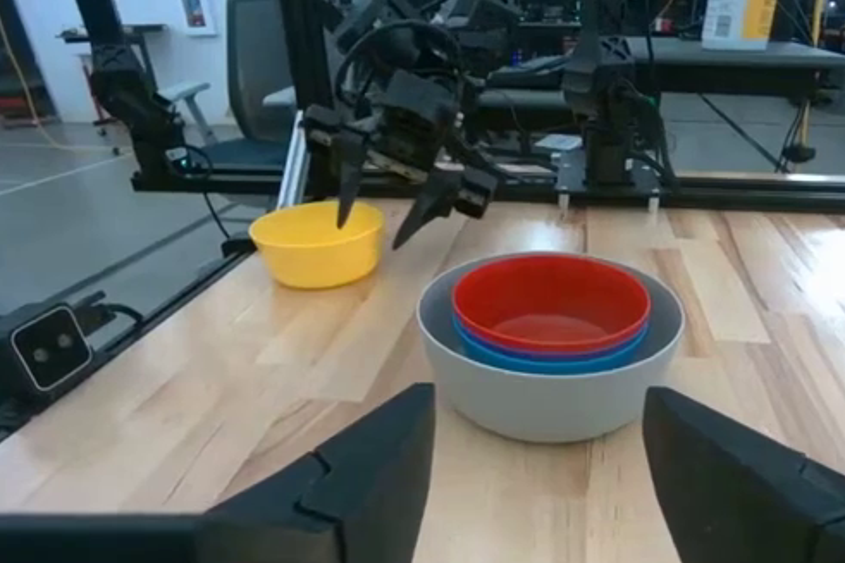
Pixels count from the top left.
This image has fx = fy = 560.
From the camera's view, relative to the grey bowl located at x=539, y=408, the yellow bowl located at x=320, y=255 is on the left.
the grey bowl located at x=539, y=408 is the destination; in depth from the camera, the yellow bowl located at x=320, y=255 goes closer
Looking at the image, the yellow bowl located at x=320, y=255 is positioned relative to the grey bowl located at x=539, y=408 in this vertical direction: up.
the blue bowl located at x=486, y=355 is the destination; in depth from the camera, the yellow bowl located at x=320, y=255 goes closer
